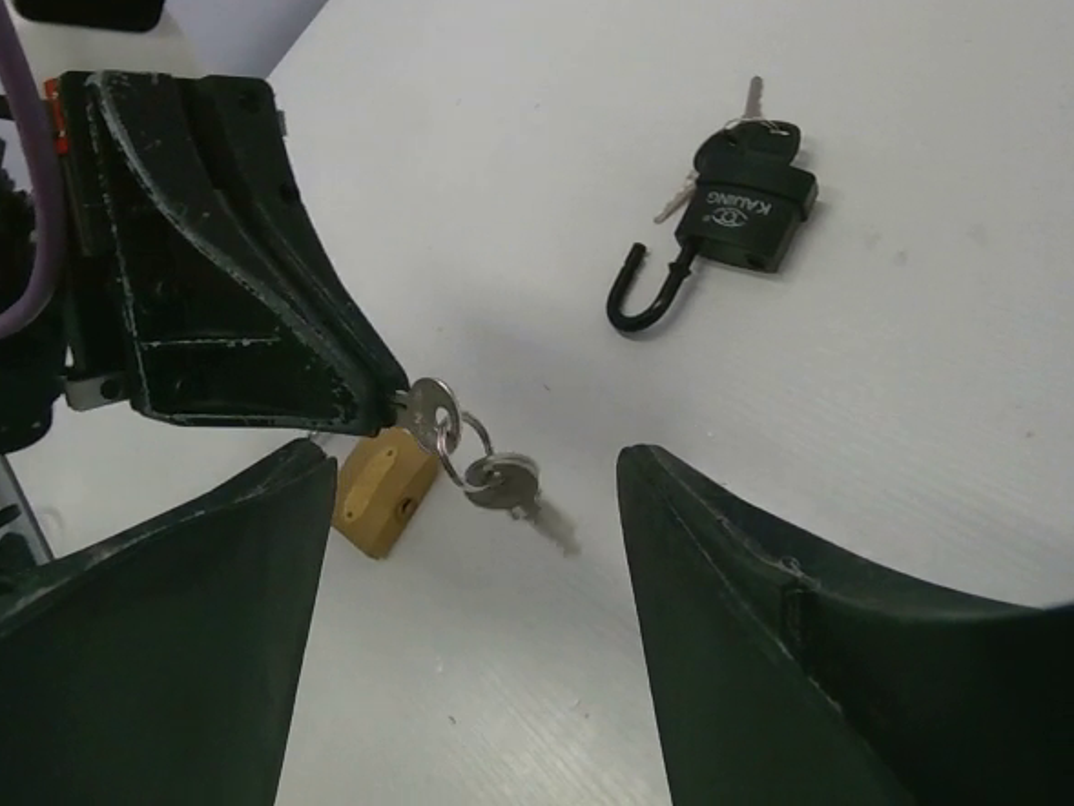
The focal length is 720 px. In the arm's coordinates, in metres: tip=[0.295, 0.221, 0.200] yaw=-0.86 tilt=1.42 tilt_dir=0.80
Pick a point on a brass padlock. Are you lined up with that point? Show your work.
Brass padlock: pixel (387, 473)
Going straight down, the gripper lands at: (707, 618)
Gap right in the image ≈ -0.159 m
Gap up in the image ≈ 0.088 m
Image right, in the arm's axes = (cos(yaw), sin(yaw)) = (cos(-0.86), sin(-0.86)) = (0.652, -0.758)
Image up, in the arm's axes = (-sin(yaw), cos(yaw)) = (0.758, 0.652)
Move = gap right * image right + gap up * image up = -0.159 * (0.652, -0.758) + 0.088 * (0.758, 0.652) = (-0.037, 0.178) m
Goal = tip + move = (0.295, 0.221) + (-0.037, 0.178) = (0.258, 0.399) m
Distance to move = sqrt((-0.037)^2 + 0.178^2) = 0.182 m
Lined up (within 0.02 m)? 0.182 >= 0.02, so no
